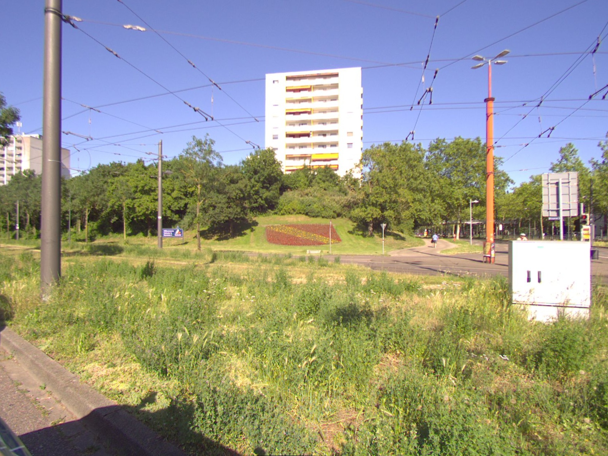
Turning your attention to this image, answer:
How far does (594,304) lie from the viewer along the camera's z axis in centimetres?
647

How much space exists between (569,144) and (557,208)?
108 ft

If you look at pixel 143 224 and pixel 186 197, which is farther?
pixel 143 224

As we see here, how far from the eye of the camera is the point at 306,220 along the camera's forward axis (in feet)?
173

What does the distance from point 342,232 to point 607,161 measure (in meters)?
31.7

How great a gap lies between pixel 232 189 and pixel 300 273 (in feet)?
99.6

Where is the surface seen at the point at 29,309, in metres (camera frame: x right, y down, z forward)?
(-4.60, 1.32, 6.16)

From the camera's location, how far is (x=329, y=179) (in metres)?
63.1

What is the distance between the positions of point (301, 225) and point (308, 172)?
15.3 metres

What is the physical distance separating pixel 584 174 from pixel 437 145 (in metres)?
25.1

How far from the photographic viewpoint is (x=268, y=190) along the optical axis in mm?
53661

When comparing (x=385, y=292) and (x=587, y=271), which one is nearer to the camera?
(x=587, y=271)

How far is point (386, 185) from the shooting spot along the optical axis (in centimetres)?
4445

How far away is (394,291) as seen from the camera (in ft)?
28.3

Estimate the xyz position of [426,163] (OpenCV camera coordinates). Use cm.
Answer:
(2315, -1185, 7280)

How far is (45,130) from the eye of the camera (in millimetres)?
6803

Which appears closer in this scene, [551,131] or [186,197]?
[551,131]

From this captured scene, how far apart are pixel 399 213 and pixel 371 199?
5079 millimetres

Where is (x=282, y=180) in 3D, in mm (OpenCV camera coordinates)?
(-3232, -6946, 57013)

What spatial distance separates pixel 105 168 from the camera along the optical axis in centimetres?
6027

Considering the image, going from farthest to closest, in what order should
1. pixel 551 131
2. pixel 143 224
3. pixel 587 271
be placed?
pixel 143 224, pixel 551 131, pixel 587 271

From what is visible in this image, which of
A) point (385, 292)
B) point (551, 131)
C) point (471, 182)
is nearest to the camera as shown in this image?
point (385, 292)

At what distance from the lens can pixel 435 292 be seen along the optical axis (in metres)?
9.87
